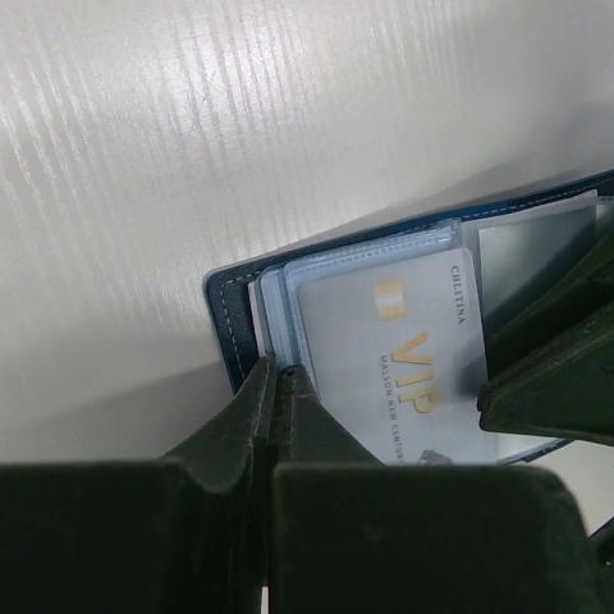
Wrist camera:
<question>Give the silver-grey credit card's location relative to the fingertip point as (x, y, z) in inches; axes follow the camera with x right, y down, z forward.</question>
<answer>(1.3, -0.4, 0.0)</answer>
